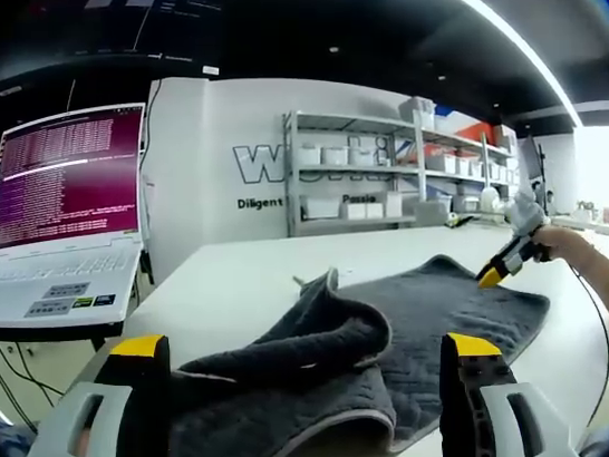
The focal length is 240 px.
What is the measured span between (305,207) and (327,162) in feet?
1.822

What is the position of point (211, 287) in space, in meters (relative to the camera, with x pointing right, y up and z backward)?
(-0.211, -0.131, -0.494)

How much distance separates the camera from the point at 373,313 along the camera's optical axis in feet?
0.699

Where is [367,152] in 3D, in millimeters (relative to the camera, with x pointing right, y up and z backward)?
(718, 876, -2544)

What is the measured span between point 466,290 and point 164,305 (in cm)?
58.4

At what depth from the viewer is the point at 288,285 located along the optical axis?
494 millimetres

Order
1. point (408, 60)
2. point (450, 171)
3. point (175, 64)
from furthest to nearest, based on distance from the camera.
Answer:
point (450, 171) → point (408, 60) → point (175, 64)

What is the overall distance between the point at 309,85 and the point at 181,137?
1.759 m

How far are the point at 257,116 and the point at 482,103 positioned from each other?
3.998 m

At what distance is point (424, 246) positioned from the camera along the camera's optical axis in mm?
784

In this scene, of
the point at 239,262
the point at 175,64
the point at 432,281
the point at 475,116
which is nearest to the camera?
the point at 175,64

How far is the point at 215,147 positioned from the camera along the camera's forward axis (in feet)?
8.274

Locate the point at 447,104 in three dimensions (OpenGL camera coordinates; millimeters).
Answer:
(2590, 2276, -3276)

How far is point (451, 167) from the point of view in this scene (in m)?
2.763

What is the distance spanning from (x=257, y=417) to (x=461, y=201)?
3.667 meters

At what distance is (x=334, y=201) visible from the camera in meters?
2.625

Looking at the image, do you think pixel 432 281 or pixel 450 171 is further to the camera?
pixel 450 171

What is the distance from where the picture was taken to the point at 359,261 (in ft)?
2.149

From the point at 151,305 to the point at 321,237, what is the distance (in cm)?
82.9

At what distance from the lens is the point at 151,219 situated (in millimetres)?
2220

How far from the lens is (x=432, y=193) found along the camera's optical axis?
3304 millimetres

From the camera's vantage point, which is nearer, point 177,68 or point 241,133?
point 177,68

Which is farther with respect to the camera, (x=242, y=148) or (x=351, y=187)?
(x=351, y=187)
